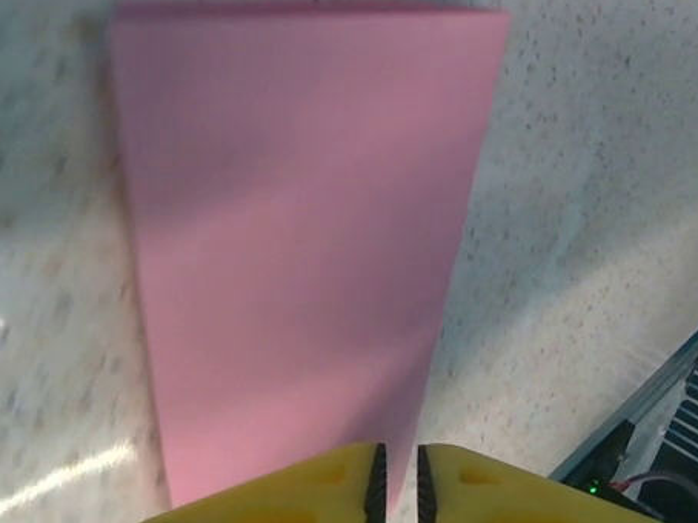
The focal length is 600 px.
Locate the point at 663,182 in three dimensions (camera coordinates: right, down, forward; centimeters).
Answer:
(17.5, -4.4, 32.0)

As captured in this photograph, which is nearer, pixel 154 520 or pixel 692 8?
pixel 154 520

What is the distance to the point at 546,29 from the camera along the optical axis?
18.0 cm

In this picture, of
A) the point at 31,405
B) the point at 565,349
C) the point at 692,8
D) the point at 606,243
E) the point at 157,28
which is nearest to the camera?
the point at 157,28

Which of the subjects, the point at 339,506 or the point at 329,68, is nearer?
the point at 339,506

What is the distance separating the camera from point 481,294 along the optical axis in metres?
0.23

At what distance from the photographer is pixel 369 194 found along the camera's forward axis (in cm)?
14.9

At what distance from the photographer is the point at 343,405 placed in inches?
7.33

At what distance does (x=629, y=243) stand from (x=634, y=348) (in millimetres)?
148

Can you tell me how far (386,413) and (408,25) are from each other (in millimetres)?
131

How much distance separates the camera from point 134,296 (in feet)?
0.40

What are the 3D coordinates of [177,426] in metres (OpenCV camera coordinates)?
(-0.040, 0.039, 0.145)

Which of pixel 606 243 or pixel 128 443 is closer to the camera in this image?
pixel 128 443

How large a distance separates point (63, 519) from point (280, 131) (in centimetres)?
9.7

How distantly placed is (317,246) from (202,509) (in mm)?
83

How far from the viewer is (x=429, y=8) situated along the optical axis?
0.14 m

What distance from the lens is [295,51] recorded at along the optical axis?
0.12 meters

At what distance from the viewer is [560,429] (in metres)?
0.39

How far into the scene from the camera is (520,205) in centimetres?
21.8

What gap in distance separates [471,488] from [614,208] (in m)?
0.25

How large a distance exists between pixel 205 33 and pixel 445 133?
7.5 centimetres

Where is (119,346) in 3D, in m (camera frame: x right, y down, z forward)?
(-0.047, 0.017, 0.126)

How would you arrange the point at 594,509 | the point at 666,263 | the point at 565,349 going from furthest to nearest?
the point at 666,263
the point at 565,349
the point at 594,509
